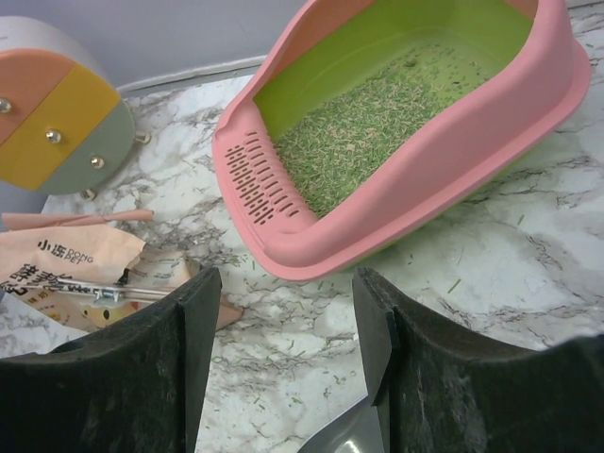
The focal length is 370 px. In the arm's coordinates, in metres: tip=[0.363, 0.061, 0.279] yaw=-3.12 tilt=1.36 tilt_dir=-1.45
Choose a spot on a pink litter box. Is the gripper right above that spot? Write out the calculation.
Pink litter box: at (384, 108)
Going straight down, the gripper lands at: (412, 353)
Gap right in the image ≈ 0.010 m (measured parallel to the ground, though from here the point appears left of the landing spot)
Gap up in the image ≈ 0.297 m
Image right, in the arm's axes = (cos(yaw), sin(yaw)) = (cos(-3.12), sin(-3.12)) = (-1.000, -0.022)
Image up, in the arm's axes = (-sin(yaw), cos(yaw)) = (0.022, -1.000)
Move = gap right × image right + gap up × image up = 0.010 × (-1.000, -0.022) + 0.297 × (0.022, -1.000) = (-0.003, -0.297) m
New position = tip + move = (0.363, 0.061) + (-0.003, -0.297) = (0.360, -0.236) m
Distance to move = √((-0.003)² + (-0.297)²) = 0.297 m
Lined up (within 0.02 m)? 0.297 ≥ 0.02, so no
